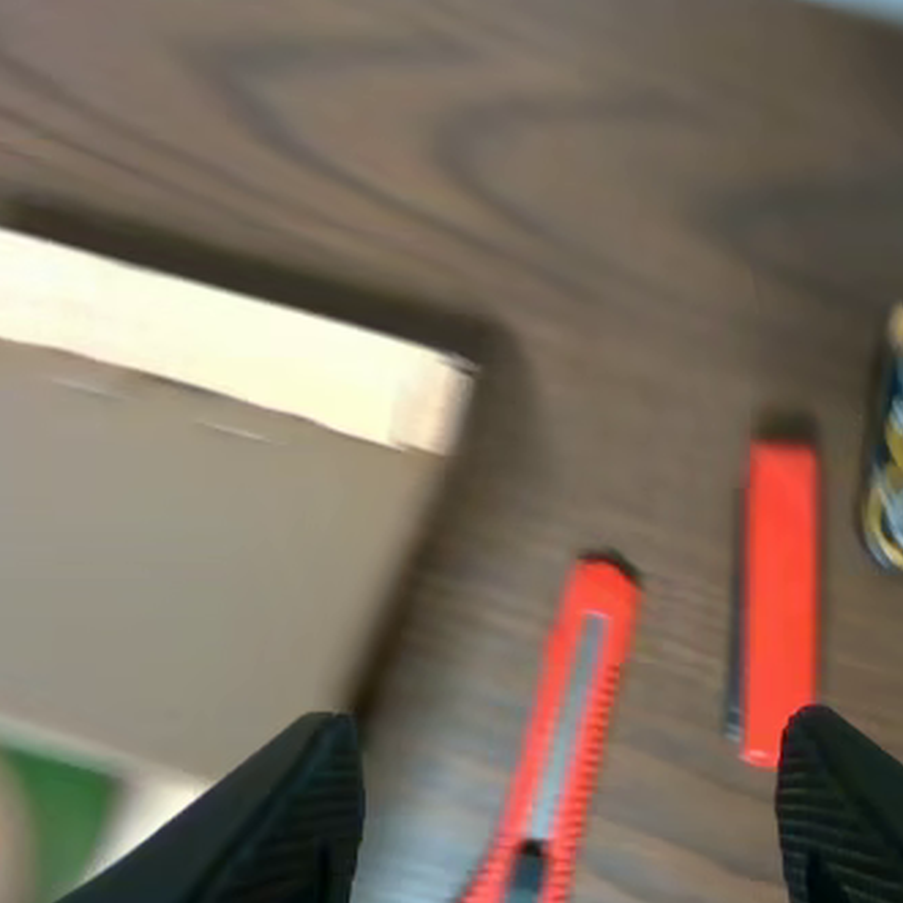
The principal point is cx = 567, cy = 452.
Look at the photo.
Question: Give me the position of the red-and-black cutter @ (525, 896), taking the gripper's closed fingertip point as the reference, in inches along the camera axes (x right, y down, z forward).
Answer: (-0.5, 4.3, 7.6)

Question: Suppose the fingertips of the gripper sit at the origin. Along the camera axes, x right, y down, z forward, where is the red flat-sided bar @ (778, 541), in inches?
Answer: (2.9, -0.2, 8.3)

